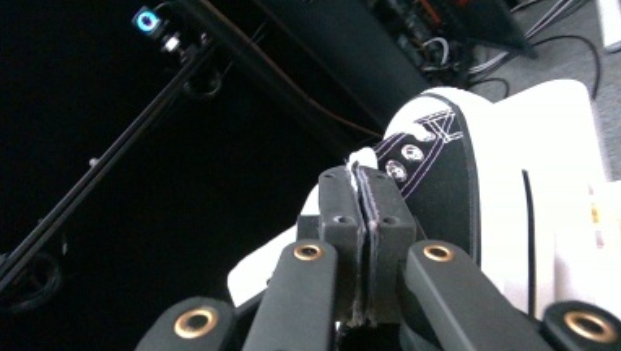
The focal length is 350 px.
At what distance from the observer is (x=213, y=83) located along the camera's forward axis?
1271 mm

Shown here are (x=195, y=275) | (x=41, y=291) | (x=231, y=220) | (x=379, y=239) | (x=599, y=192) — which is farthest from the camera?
(x=231, y=220)

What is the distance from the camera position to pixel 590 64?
1.245 meters

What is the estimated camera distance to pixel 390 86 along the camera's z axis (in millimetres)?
1380

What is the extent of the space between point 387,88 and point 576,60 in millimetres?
715

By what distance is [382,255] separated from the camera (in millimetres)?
82

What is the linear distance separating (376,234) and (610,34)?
1.627m

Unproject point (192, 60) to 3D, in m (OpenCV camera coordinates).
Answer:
(-0.402, -0.392, 1.204)

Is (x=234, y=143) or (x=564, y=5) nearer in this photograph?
(x=234, y=143)

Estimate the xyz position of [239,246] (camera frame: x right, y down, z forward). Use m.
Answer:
(-0.243, 0.244, 1.230)

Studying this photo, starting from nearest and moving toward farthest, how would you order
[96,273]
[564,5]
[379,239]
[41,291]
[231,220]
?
[379,239]
[41,291]
[96,273]
[231,220]
[564,5]

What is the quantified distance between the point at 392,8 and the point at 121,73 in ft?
3.660

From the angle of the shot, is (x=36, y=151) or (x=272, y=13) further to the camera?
(x=272, y=13)

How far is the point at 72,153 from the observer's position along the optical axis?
98.3cm

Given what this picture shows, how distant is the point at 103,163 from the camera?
39.09 inches

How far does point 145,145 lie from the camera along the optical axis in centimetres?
109.2

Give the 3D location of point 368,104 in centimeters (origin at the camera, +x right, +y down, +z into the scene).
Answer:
(23.4, -28.7, 142.3)

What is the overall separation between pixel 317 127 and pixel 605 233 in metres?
1.300

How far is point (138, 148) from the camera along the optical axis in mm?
1079

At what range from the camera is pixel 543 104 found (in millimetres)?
199

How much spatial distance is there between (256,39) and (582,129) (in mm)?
1269

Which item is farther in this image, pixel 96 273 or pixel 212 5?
pixel 212 5

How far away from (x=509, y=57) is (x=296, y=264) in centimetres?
187.9
